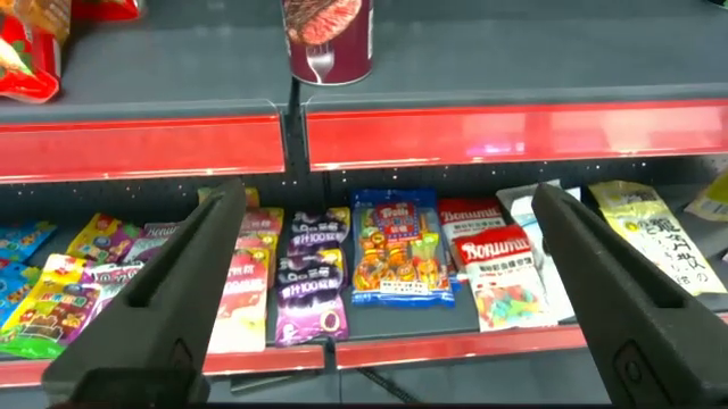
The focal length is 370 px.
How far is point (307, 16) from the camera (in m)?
0.241
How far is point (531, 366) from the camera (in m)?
0.933
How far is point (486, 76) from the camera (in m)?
0.278
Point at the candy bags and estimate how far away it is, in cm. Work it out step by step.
Location: (391, 250)
Endpoints: (354, 247), (442, 248)
Apparent size = √((442 − 354)² + (248 − 247)²) = 88 px
Physical size ≈ 15.0 cm
Depth = focal length × physical size / apparent size = 370 × 15.0 / 88 = 63.1 cm
